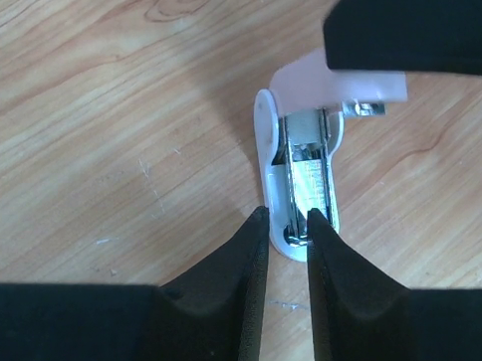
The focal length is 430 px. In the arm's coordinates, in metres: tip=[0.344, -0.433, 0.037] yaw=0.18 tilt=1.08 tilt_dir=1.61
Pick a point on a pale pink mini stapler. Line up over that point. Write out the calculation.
Pale pink mini stapler: at (314, 94)
Going straight down, the gripper lands at: (277, 218)
Gap right in the image: about 0.003 m
Gap up in the image: about 0.036 m
Image right, in the arm's axes = (cos(yaw), sin(yaw)) = (cos(0.18), sin(0.18)) = (0.984, 0.179)
Image up, in the arm's axes = (-sin(yaw), cos(yaw)) = (-0.179, 0.984)
Move = gap right * image right + gap up * image up = 0.003 * (0.984, 0.179) + 0.036 * (-0.179, 0.984) = (-0.003, 0.036) m
Target = tip + move = (0.344, -0.433) + (-0.003, 0.036) = (0.341, -0.397) m
Distance to move = sqrt((-0.003)^2 + 0.036^2) = 0.036 m
Lined up before moving (within 0.02 m)? 0.036 >= 0.02, so no
